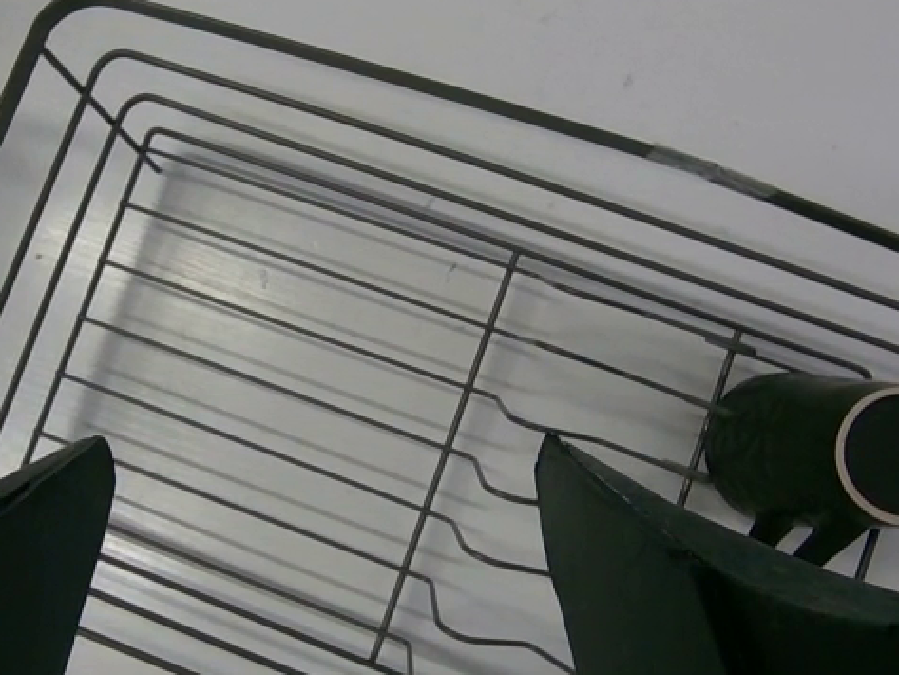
fingertip-to-dark mug near (837, 457) lateral offset: 17.8cm to the right.
the dish rack near (322, 280) offset from fingertips along pointing direction: 19.6cm.
the dark mug near (837, 457) distance along gripper axis: 6.2cm.
